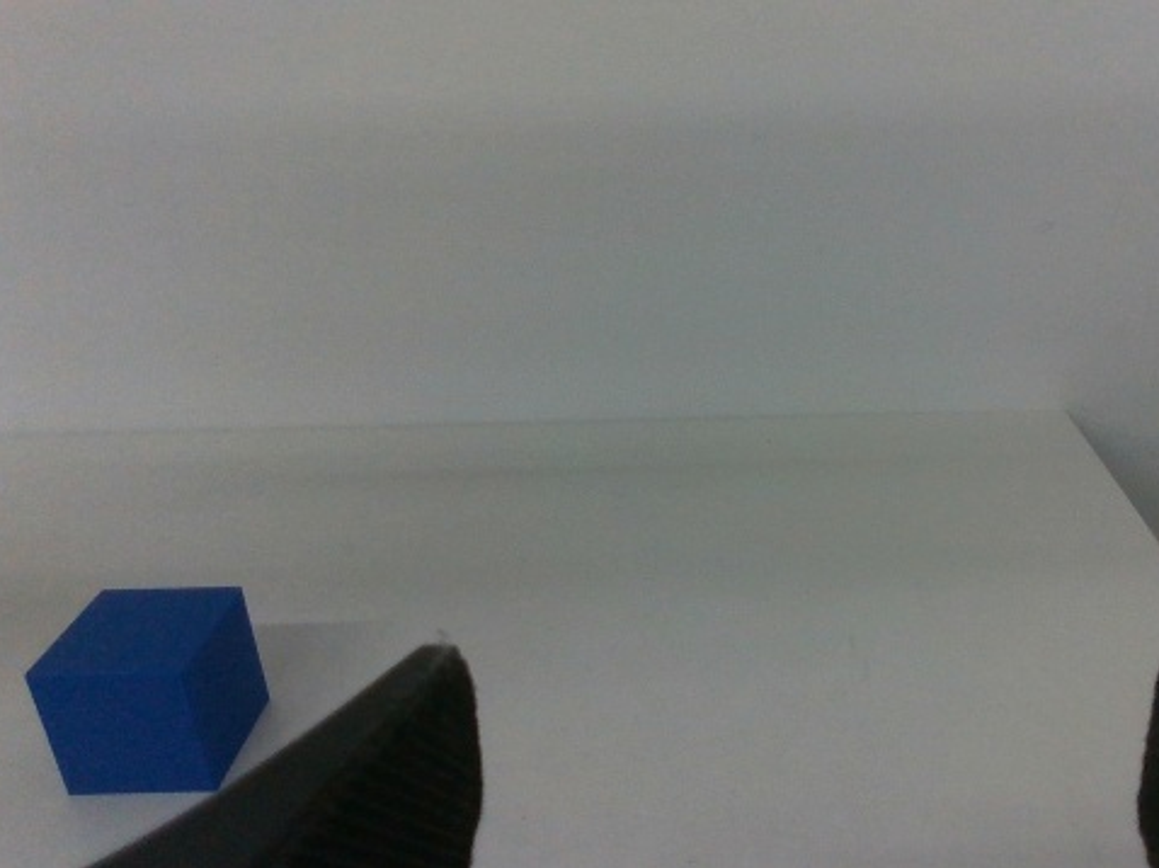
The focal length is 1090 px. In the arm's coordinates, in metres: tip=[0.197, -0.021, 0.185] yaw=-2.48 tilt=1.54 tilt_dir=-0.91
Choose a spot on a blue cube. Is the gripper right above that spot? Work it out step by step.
Blue cube: at (149, 687)
Spot straight below the gripper: below the image
Offset right in the image ~ -0.202 m
Offset up in the image ~ 0.196 m
Image right, in the arm's axes = (cos(yaw), sin(yaw)) = (cos(-2.48), sin(-2.48)) = (-0.789, -0.614)
Image up, in the arm's axes = (-sin(yaw), cos(yaw)) = (0.614, -0.789)
Move = offset right * image right + offset up * image up = -0.202 * (-0.789, -0.614) + 0.196 * (0.614, -0.789) = (0.280, -0.031) m
New position = tip + move = (0.197, -0.021) + (0.280, -0.031) = (0.477, -0.052) m
Distance to move = sqrt(0.280**2 + (-0.031)**2) = 0.282 m
Lined up (within 0.02 m)? 0.282 >= 0.02, so no
